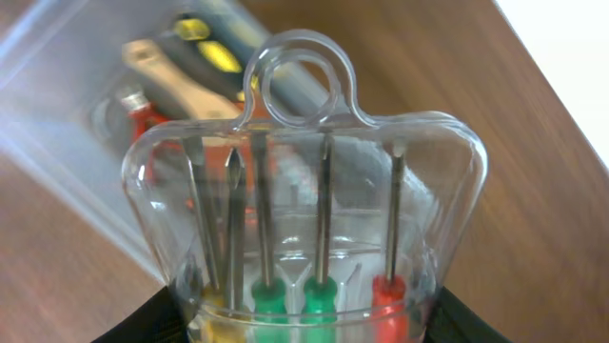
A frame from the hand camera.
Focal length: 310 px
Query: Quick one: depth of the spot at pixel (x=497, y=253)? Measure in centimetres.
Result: I'd say 35 centimeters.
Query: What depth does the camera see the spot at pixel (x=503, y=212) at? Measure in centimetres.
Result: About 35 centimeters from the camera.
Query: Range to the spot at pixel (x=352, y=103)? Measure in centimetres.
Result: About 33 centimeters from the camera.
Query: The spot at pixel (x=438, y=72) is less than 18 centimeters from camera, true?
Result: nope
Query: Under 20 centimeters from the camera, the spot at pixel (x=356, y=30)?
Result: nope
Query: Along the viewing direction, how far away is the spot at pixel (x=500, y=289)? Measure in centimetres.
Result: Approximately 36 centimeters.
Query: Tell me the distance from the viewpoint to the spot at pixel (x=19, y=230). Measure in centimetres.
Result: The depth is 31 centimeters.
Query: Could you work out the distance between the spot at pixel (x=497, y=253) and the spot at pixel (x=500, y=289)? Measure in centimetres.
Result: I'd say 4 centimeters.
